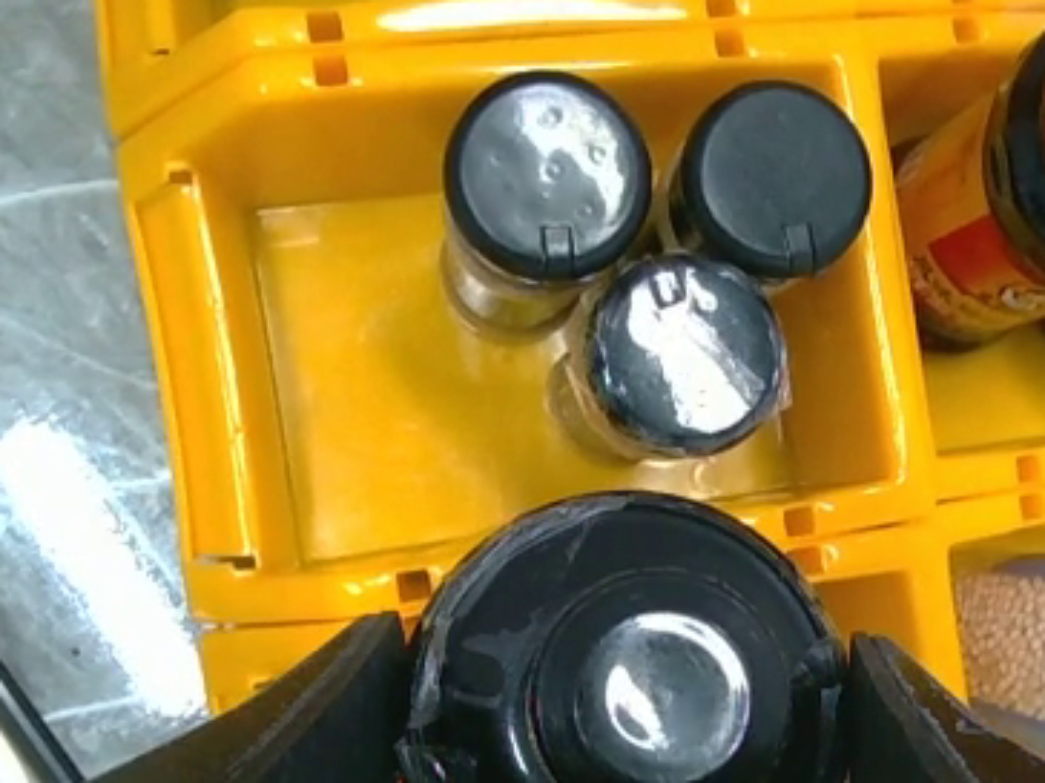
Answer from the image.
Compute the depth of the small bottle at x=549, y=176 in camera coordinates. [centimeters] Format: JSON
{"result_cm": 22.0}
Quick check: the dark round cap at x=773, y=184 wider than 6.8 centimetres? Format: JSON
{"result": false}
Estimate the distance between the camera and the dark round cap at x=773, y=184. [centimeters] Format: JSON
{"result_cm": 23.0}
